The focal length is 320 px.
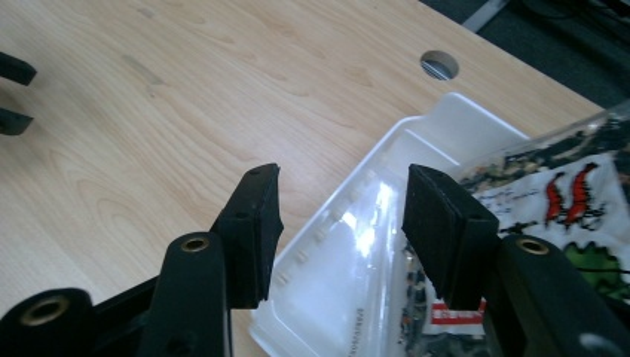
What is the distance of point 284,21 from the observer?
40.7 cm

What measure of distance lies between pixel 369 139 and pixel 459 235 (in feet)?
0.913

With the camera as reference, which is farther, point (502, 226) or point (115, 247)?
point (115, 247)

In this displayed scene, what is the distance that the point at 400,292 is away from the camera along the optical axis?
261 mm

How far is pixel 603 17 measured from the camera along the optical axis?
140.2 cm

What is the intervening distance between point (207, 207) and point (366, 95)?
0.211 meters

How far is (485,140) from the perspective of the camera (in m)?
0.269

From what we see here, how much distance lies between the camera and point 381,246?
0.965 feet

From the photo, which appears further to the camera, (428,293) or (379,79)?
(379,79)

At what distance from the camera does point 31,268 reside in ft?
0.864

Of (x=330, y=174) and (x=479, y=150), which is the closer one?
(x=479, y=150)

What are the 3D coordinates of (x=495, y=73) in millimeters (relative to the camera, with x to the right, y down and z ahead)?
(227, -131, 402)

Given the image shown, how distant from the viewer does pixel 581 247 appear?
162mm

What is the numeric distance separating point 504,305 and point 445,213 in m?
0.023

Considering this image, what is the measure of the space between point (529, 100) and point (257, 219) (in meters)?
0.428

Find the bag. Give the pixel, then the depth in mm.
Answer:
(572, 201), 177 mm

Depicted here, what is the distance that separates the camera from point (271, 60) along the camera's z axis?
1.243ft

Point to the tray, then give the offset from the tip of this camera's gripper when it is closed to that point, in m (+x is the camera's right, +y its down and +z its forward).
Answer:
(349, 283), offset (0.022, 0.084, 0.165)

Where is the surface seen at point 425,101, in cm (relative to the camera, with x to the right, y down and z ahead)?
(12.9, -8.8, 37.3)
